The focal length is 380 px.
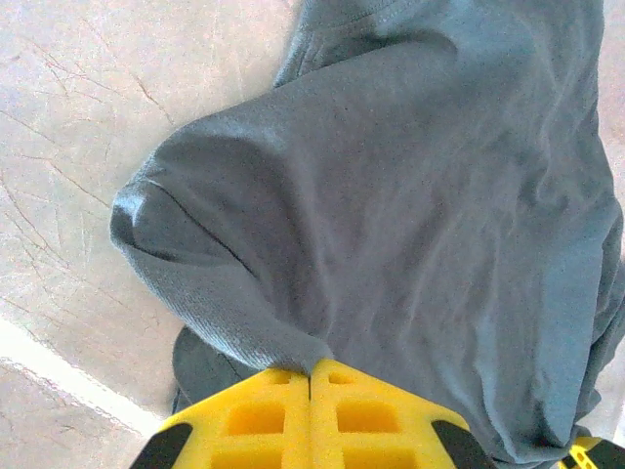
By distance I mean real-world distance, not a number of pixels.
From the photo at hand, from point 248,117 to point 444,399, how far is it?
0.292m

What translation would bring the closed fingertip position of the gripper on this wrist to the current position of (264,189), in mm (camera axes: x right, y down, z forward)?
(-23, -59, 104)

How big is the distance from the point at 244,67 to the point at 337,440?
186mm

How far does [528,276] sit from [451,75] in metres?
0.218

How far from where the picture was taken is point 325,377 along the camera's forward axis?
0.080 m

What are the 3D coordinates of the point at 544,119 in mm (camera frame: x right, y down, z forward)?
(190, -93, 304)

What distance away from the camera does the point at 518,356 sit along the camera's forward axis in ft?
1.243

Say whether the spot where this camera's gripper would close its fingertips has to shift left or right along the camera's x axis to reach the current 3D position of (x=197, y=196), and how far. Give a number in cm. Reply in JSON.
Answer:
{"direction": "left", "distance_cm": 5.2}

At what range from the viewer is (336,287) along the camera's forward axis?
23.9 cm

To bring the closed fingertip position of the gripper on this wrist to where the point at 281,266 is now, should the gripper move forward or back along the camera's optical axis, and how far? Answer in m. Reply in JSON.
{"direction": "forward", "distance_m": 0.121}

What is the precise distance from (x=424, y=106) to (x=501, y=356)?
10.16 inches

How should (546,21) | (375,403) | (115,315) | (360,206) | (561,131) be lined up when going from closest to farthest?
1. (375,403)
2. (115,315)
3. (360,206)
4. (546,21)
5. (561,131)

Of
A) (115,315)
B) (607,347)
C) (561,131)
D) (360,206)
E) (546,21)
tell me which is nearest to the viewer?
(115,315)

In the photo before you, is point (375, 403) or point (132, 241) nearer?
point (375, 403)

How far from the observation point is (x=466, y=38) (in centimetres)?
24.5

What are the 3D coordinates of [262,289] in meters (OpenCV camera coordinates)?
(-0.024, 0.029, 0.205)

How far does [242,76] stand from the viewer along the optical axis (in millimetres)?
198

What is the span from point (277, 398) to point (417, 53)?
0.739ft

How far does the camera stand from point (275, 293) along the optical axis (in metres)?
0.214

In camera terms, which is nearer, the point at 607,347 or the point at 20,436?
the point at 20,436

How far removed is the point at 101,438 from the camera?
0.205 m

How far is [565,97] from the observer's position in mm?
320

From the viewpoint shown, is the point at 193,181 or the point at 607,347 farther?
the point at 607,347

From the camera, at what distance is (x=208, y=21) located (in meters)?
0.185

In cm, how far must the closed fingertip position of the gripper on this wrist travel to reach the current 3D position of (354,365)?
18.6

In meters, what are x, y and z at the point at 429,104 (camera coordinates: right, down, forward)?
(0.077, -0.083, 0.240)

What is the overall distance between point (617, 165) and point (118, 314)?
48.2 cm
